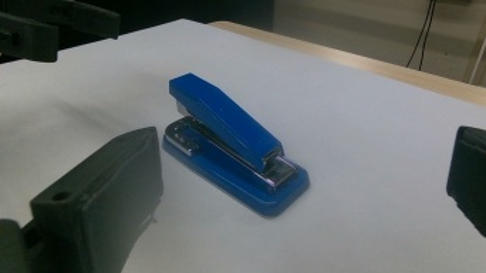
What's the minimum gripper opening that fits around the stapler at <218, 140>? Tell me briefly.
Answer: Roughly 5.8 cm.
